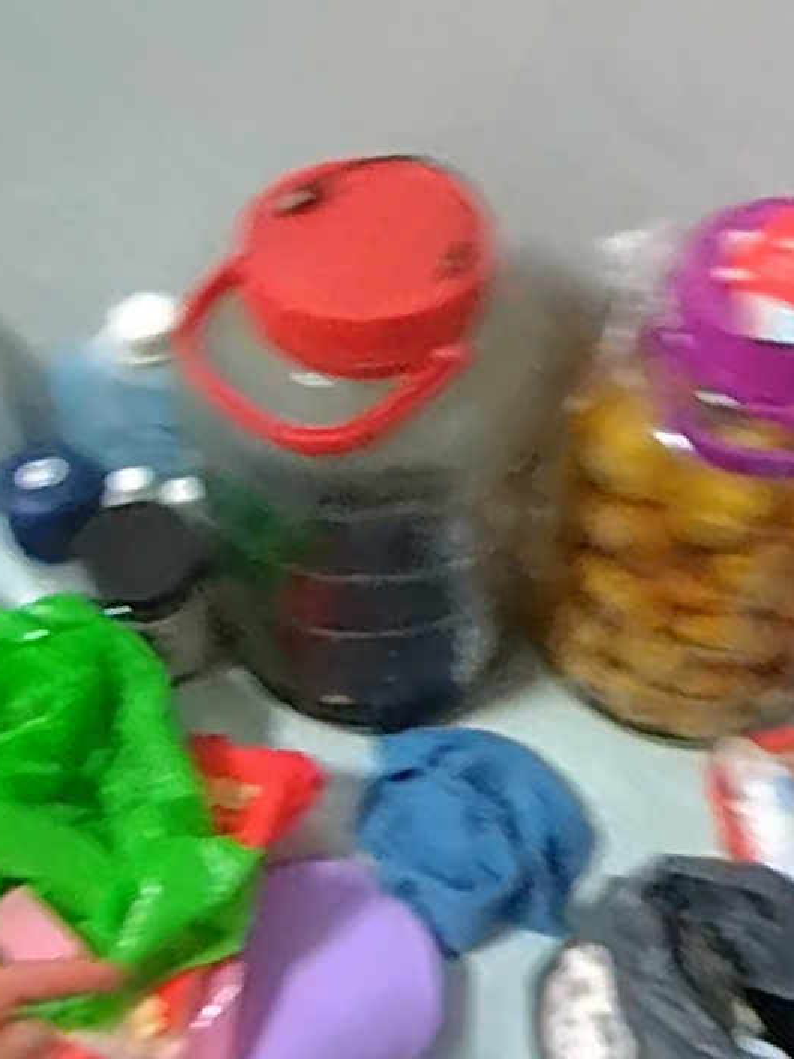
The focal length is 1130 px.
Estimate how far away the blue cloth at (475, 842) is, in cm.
72.1
